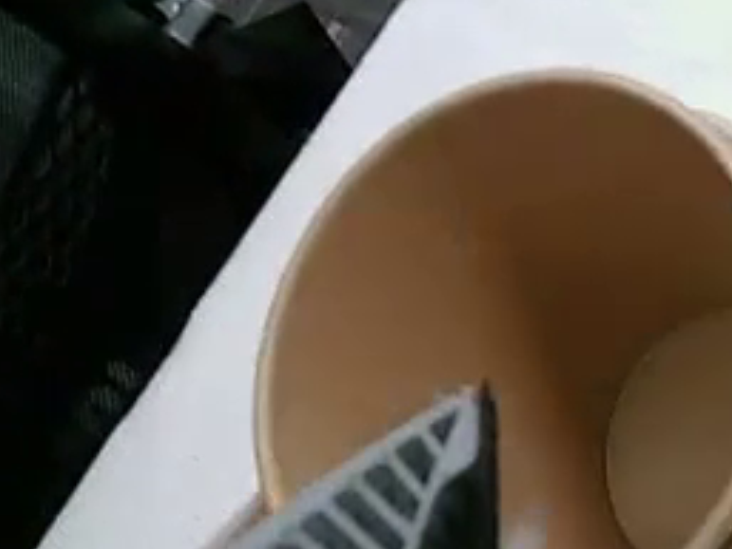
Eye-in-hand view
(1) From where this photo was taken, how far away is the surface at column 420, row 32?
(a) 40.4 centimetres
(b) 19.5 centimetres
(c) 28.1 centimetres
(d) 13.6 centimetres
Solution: (a) 40.4 centimetres
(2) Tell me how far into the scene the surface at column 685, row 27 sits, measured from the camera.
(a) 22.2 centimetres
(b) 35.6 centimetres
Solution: (b) 35.6 centimetres
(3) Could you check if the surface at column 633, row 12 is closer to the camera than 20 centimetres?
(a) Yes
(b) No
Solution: (b) No
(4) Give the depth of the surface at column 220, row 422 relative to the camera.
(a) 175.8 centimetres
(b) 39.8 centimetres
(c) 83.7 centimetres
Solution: (b) 39.8 centimetres
